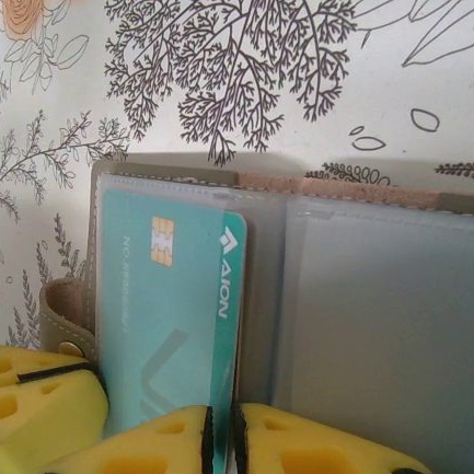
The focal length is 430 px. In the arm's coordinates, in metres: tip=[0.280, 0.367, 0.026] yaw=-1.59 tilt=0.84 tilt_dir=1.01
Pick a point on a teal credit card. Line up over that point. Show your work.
Teal credit card: at (173, 255)
Where the gripper would land: (229, 421)
Offset right in the picture: about -0.015 m
Offset up in the picture: about 0.037 m
Picture right, in the arm's axes = (cos(yaw), sin(yaw)) = (cos(-1.59), sin(-1.59)) = (-0.019, -1.000)
Picture up, in the arm's axes = (-sin(yaw), cos(yaw)) = (1.000, -0.019)
Move = offset right * picture right + offset up * picture up = -0.015 * (-0.019, -1.000) + 0.037 * (1.000, -0.019) = (0.037, 0.014) m
Target = tip + move = (0.280, 0.367) + (0.037, 0.014) = (0.317, 0.381) m
Length of the move = sqrt(0.037^2 + 0.014^2) = 0.040 m
Lined up before moving (within 0.02 m)? 0.040 >= 0.02, so no
